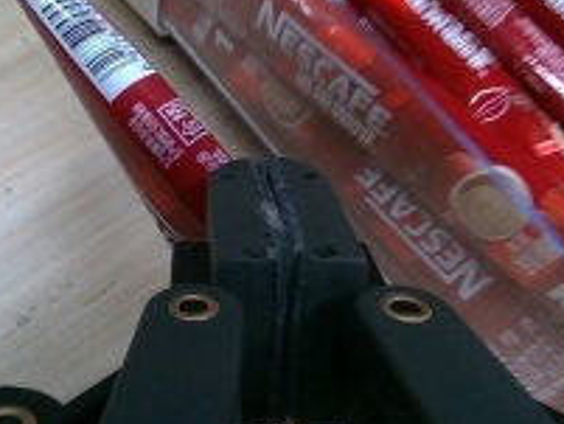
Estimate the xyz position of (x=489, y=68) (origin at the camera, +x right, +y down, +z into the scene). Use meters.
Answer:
(0.045, -0.032, 0.138)

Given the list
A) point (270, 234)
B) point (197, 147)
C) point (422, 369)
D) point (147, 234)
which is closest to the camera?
point (422, 369)

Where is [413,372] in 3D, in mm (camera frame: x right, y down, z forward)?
(13, 16, 64)

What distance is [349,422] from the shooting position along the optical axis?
80mm

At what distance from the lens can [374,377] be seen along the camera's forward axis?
69mm

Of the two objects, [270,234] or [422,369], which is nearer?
[422,369]

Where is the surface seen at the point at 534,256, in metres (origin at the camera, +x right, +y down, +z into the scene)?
(0.047, 0.008, 0.123)

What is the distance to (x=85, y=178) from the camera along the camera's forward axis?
6.58 inches

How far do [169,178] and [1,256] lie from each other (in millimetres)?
70

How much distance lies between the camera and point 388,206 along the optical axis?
14.8cm

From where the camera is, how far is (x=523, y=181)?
120mm

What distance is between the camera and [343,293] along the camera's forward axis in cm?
8.2

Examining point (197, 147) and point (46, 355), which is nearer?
point (197, 147)

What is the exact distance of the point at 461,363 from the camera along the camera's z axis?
0.215 ft

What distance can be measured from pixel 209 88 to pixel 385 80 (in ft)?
0.262

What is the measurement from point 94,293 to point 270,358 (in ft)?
0.280

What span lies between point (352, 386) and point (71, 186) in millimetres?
113

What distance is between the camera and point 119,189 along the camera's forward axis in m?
0.168

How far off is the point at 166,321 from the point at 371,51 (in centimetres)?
8.0

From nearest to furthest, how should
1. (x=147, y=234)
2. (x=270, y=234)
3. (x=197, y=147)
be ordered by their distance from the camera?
(x=270, y=234) → (x=197, y=147) → (x=147, y=234)

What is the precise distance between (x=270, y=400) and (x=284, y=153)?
8.9 cm

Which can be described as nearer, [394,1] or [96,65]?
[96,65]

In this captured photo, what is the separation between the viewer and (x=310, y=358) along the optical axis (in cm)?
8.4
